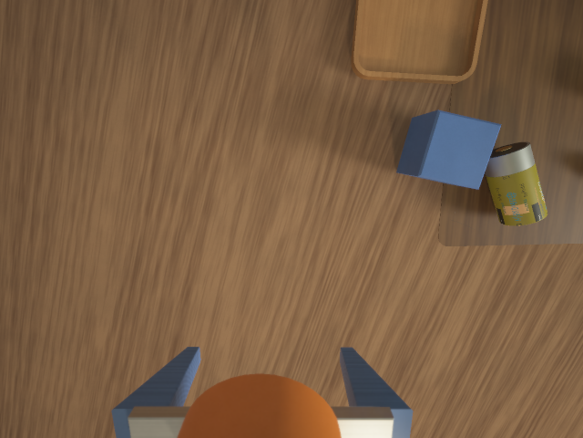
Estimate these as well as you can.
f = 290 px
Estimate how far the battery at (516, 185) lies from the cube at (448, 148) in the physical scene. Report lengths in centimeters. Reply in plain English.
The segment joining the cube at (448, 148) and the battery at (516, 185) has a length of 7.2 cm.
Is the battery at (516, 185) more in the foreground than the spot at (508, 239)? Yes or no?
Yes.
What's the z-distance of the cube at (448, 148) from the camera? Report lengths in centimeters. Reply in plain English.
In camera coordinates, the cube at (448, 148) has a depth of 20.4 cm.
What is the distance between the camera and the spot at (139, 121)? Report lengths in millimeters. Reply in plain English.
The spot at (139, 121) is at a depth of 244 mm.
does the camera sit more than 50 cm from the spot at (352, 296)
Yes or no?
No.
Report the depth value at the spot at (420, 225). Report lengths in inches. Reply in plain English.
The camera is separated from the spot at (420, 225) by 10.4 in.
